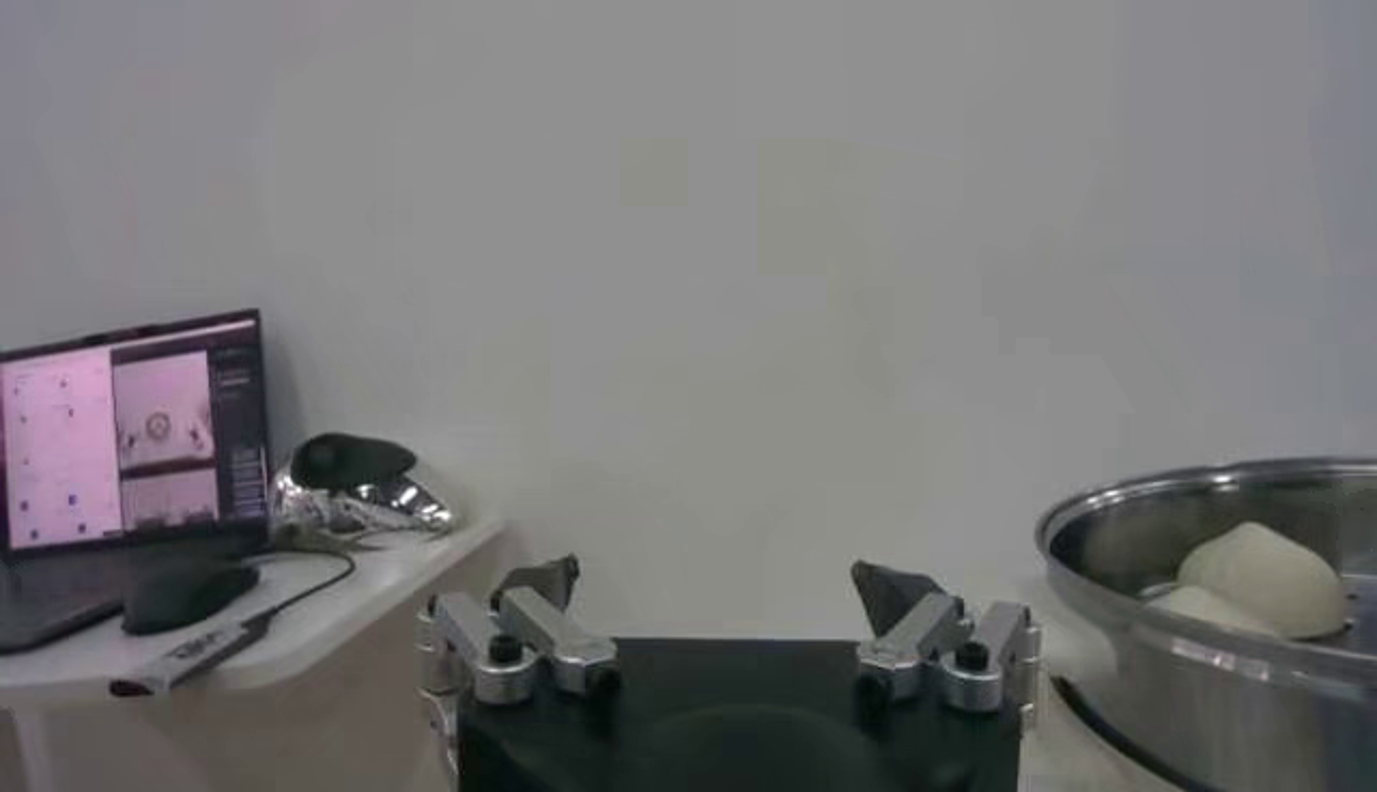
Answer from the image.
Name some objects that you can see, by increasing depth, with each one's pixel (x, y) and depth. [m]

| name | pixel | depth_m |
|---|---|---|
| metal steamer pot | [1201, 704] | 0.264 |
| white steamed bun | [1193, 601] | 0.349 |
| black computer mouse | [183, 592] | 0.526 |
| black plastic object | [330, 461] | 0.707 |
| black laptop | [128, 455] | 0.808 |

